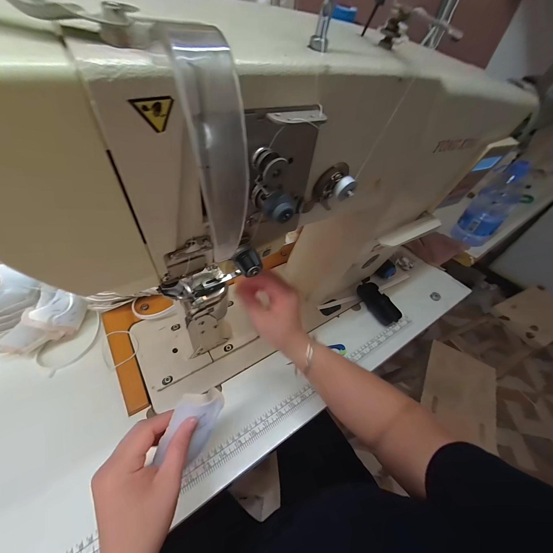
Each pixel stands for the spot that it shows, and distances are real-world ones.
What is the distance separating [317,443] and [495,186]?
0.83 metres

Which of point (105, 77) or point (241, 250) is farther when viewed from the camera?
point (241, 250)

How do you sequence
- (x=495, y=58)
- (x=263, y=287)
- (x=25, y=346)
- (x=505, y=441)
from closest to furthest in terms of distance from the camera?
1. (x=263, y=287)
2. (x=25, y=346)
3. (x=505, y=441)
4. (x=495, y=58)

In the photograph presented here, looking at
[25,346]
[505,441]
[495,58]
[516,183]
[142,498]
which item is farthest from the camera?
[495,58]

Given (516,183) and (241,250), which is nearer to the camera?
(241,250)

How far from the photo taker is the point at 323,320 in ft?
1.71

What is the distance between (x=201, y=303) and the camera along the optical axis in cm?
31.5

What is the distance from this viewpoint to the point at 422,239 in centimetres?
75.8

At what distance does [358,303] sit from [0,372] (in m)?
0.69

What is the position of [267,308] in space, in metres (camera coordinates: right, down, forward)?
(-0.012, 0.042, 0.313)

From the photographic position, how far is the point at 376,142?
0.19 metres

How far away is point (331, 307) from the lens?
54.7cm

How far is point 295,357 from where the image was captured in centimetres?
31.9

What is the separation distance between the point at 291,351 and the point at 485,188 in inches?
30.26

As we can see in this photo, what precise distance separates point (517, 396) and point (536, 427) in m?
0.12

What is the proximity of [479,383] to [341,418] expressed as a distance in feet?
2.02

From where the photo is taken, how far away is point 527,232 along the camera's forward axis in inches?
57.42

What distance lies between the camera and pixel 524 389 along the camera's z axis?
1136mm

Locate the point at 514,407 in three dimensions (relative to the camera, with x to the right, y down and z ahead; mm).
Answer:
(1093, 602, 1092)

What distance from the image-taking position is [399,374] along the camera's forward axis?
3.307 ft

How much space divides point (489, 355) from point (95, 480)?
162.2cm

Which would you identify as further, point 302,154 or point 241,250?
point 241,250

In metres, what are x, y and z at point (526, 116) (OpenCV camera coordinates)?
(0.349, -0.222, 0.334)
